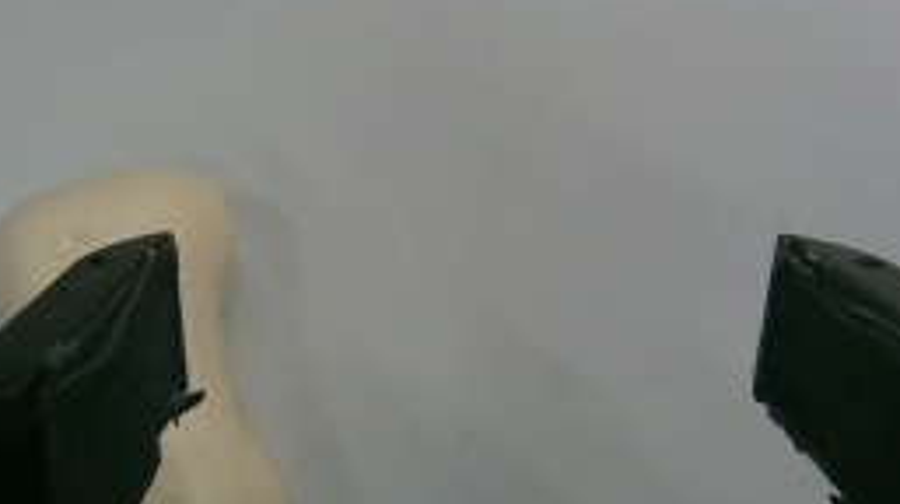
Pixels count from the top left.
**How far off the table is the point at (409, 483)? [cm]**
0.0

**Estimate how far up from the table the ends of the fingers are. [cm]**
6.8

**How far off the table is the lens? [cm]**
17.3

